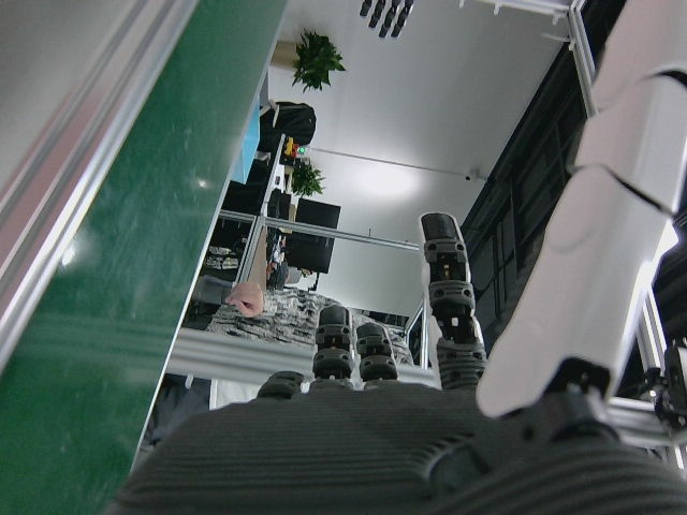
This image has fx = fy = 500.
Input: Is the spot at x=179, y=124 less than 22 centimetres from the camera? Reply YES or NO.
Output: NO.
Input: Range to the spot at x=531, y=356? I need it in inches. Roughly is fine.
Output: Roughly 3 inches from the viewpoint.
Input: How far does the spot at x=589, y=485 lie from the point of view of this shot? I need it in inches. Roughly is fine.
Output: Maybe 3 inches.
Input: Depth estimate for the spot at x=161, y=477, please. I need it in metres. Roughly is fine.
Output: Around 0.09 metres.
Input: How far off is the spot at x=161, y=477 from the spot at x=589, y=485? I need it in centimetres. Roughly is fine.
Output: Just about 7 centimetres.
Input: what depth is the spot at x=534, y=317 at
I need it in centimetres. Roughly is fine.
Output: Close to 9 centimetres.
